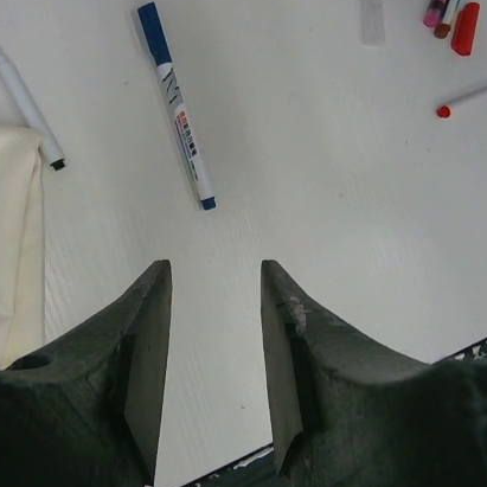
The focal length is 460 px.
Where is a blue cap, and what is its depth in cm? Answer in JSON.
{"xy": [147, 13], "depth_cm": 29.6}
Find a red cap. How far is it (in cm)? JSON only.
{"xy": [466, 26], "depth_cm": 36.1}
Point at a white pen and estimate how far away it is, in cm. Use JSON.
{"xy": [10, 76], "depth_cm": 27.8}
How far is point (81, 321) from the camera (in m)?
0.293
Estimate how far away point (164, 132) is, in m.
0.307
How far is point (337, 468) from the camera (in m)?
0.061
